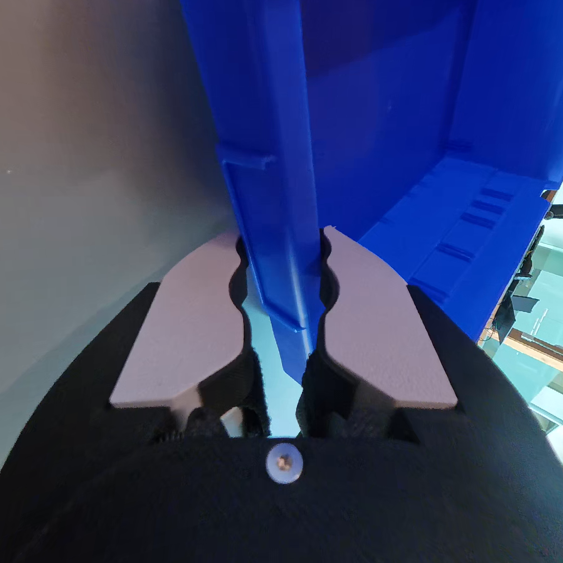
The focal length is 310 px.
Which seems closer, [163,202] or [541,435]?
[541,435]

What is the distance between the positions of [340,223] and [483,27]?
0.652ft

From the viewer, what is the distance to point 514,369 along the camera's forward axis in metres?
5.092

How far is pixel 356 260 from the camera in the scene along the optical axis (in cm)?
10.4

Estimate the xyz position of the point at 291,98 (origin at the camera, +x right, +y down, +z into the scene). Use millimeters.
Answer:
(2, -46, 72)

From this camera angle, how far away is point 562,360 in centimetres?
363.6

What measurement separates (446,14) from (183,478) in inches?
11.02

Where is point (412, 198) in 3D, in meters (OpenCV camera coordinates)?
(0.113, -0.075, 0.260)

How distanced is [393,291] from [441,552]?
59mm

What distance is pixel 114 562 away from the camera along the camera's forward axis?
0.147 feet

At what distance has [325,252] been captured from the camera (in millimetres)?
112

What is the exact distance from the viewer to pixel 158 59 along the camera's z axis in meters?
0.091

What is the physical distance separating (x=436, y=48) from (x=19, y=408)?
299mm

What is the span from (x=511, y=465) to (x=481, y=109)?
1.003 ft

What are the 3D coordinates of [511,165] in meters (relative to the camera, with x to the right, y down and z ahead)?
(0.211, -0.110, 0.273)

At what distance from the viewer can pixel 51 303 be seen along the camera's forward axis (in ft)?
0.343

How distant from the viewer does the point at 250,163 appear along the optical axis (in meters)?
0.082

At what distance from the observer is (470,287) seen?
0.201 meters

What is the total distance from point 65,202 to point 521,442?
0.415ft
